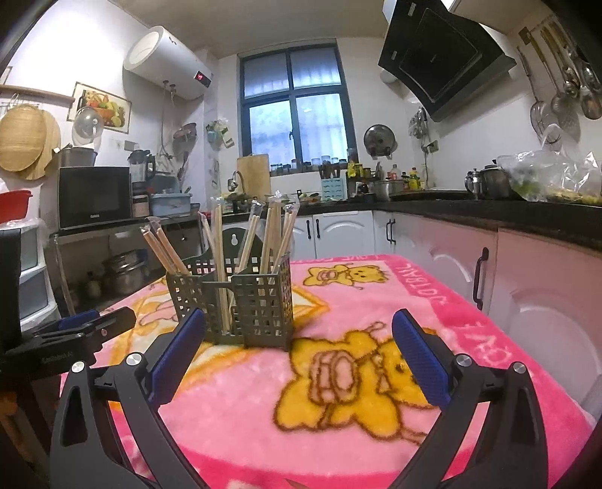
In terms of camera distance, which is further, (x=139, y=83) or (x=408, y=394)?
(x=139, y=83)

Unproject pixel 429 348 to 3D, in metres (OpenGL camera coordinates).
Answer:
(0.051, -0.039, -0.073)

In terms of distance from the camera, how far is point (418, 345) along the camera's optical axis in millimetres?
79

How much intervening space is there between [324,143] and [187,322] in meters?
2.29

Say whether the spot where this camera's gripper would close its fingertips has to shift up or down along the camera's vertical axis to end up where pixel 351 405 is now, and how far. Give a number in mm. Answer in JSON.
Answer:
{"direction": "down", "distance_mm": 114}

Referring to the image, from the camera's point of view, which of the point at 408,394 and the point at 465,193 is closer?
the point at 408,394

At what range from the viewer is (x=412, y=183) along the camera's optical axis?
5.230 feet

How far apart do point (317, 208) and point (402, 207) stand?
0.78 m

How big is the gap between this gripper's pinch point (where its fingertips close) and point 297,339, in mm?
205

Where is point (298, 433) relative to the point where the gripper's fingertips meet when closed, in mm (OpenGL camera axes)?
(-1, -123, -20)

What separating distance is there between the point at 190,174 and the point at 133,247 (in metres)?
0.87

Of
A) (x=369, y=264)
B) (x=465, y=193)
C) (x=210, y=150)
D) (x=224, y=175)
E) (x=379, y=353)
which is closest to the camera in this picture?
(x=379, y=353)

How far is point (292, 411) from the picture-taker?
0.18m

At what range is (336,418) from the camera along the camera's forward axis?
0.538 ft

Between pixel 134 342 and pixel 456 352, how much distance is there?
48.2cm

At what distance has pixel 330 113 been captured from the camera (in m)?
2.05

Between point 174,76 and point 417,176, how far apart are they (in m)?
2.21

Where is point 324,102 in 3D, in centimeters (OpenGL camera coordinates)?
(26.0, 149.4, -203.8)

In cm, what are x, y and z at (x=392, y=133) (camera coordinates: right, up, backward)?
(85.2, 103.7, -180.4)

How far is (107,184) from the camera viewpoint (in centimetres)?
74.5

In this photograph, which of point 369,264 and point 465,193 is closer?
point 369,264

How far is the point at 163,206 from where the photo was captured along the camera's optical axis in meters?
1.29

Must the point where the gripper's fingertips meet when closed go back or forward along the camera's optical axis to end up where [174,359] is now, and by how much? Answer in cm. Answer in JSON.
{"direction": "back", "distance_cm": 5.7}

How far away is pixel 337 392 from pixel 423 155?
196.4cm

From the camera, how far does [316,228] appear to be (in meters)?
1.56

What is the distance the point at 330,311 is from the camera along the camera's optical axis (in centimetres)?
39.0

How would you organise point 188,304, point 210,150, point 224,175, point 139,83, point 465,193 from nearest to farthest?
point 188,304, point 465,193, point 139,83, point 210,150, point 224,175
